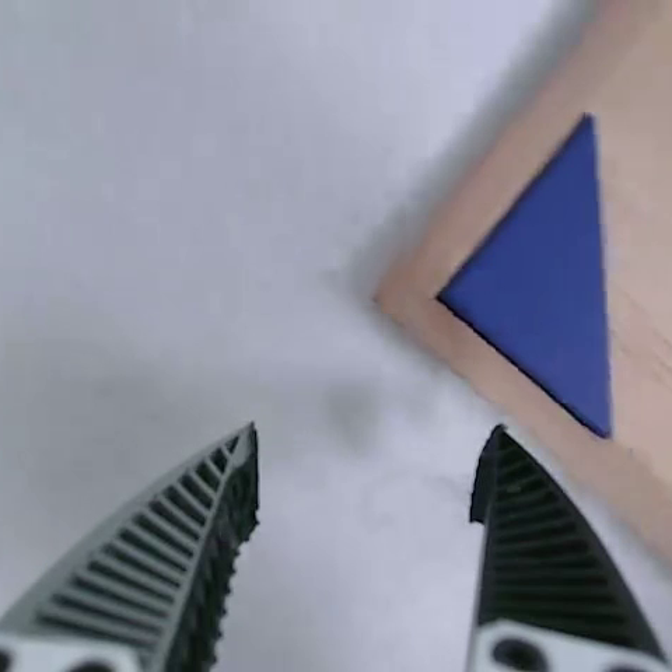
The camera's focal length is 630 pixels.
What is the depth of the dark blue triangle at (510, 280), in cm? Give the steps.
Physical size: about 3.3 cm
Opposite edges: (446, 284), (604, 276)
Apparent size = sqrt((604 - 446)^2 + (284 - 276)^2) = 158 px
Distance = focal length * physical size / apparent size = 630 * 3.3 / 158 = 13.2 cm
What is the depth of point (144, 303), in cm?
14.5
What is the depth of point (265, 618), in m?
0.15
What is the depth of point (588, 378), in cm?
13.6
